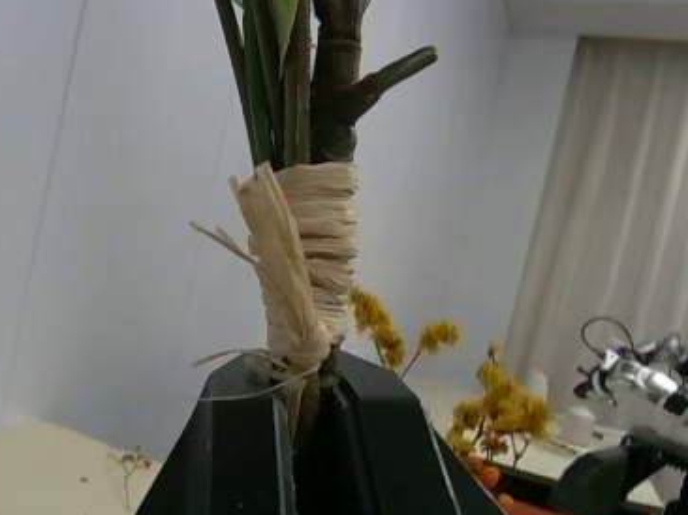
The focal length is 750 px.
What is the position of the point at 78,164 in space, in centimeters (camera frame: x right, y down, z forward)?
(-28.4, -10.0, 77.5)

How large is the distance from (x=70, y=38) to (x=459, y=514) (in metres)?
0.772

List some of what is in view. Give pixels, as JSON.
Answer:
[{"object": "raffia tie", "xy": [297, 258]}]

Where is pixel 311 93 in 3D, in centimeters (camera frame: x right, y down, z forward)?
(-0.4, -2.0, 9.4)

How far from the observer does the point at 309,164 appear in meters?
0.094

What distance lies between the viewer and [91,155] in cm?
78.9

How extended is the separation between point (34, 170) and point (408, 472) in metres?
0.741

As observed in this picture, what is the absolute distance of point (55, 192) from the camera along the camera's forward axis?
0.754 m

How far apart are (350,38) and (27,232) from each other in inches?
28.02

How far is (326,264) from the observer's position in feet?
0.295

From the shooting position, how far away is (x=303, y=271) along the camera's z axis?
8.5 centimetres

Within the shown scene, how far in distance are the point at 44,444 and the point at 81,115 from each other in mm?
354

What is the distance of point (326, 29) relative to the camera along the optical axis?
94 mm

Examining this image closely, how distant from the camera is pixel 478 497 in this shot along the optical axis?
0.218 ft

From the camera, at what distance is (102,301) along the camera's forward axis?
0.839 meters
